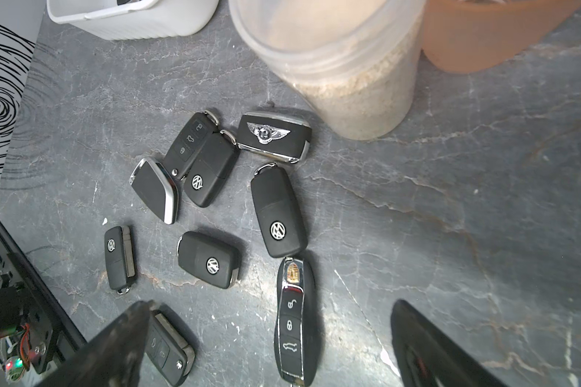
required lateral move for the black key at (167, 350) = left
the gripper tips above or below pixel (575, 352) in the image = above
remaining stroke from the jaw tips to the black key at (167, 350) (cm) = 6.8
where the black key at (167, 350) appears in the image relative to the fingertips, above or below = below
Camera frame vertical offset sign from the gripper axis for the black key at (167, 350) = down
